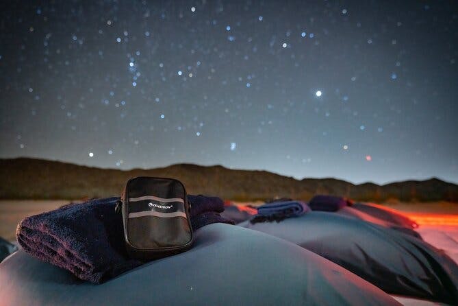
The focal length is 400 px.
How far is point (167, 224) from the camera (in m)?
1.074
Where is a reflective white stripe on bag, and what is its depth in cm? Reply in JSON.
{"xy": [157, 214], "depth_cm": 107.7}
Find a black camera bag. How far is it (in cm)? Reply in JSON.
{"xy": [155, 217], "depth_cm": 106.8}
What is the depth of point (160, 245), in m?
1.032
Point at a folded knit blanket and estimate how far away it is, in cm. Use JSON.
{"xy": [94, 237], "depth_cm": 100.6}
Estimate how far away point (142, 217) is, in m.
1.056
